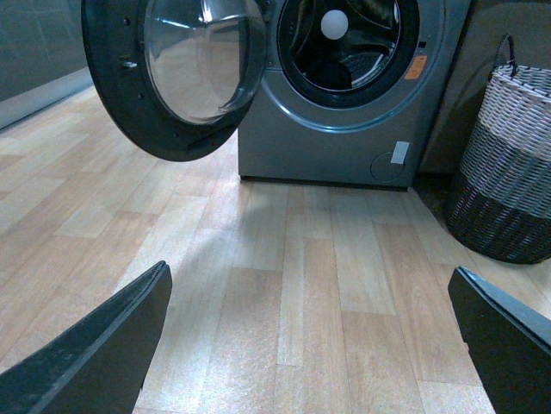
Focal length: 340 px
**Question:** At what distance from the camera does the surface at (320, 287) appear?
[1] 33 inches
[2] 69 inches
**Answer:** [1]

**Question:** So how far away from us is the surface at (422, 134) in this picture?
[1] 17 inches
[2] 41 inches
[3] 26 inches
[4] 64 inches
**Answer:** [2]

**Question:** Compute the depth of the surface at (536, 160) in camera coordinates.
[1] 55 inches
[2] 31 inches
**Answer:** [2]

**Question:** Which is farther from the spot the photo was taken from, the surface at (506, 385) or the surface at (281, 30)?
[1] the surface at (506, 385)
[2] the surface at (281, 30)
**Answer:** [2]

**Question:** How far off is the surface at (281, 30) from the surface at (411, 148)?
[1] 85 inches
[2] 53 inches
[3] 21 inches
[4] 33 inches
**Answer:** [3]

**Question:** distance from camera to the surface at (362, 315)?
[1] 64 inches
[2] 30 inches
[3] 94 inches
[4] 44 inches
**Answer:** [2]

